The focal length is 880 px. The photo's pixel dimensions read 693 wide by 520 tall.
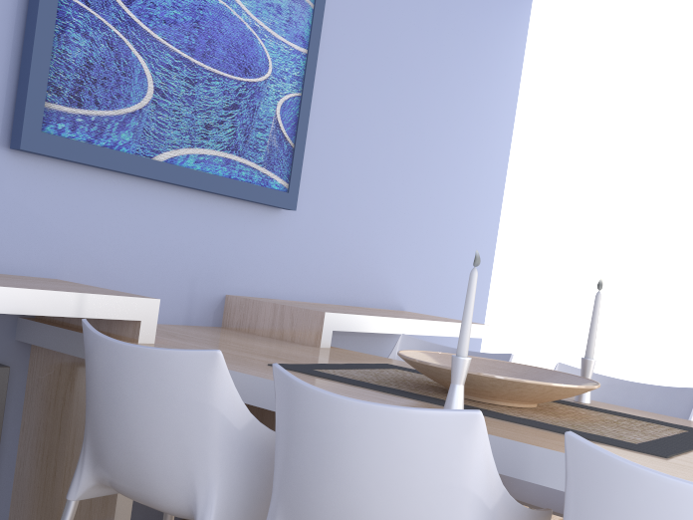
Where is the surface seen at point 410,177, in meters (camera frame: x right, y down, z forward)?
(0.30, -0.39, 4.23)

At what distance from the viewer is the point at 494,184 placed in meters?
4.94

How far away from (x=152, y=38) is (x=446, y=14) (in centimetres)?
197

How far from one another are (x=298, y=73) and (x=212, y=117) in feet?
1.62

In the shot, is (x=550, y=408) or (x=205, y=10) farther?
(x=205, y=10)

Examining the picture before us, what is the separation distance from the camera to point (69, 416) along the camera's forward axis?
2446 mm

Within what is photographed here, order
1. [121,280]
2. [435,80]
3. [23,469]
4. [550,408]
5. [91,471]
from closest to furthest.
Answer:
[91,471], [550,408], [23,469], [121,280], [435,80]

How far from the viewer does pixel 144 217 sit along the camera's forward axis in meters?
2.89

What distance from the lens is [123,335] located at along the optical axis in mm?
2348

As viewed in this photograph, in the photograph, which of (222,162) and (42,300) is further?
(222,162)

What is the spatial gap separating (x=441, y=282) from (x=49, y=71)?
2.59 metres

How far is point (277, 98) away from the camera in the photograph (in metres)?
3.27

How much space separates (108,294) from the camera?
7.35 feet

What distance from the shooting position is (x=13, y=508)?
256 cm

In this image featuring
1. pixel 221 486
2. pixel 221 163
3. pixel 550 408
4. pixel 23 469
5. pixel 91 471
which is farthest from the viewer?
pixel 221 163

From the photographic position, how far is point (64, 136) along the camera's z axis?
8.26 ft

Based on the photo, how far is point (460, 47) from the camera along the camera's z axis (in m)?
4.47

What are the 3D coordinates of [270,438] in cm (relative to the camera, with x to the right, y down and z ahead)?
(-17, 39, 190)

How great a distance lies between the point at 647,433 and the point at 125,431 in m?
1.15

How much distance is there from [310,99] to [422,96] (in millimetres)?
961

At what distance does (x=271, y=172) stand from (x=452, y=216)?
61.2 inches

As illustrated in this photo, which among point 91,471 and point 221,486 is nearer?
point 221,486

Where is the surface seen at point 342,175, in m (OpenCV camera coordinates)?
(-0.02, -0.36, 3.77)
